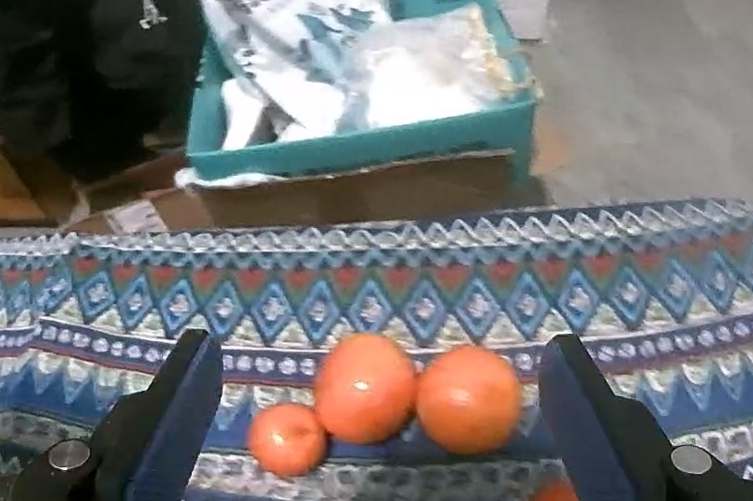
Camera-to-small orange at (368, 379) range?

Depth: 31.2 cm.

How wide does the hand have to open to take the small orange at (368, 379)?

I'd put it at 5.9 cm.

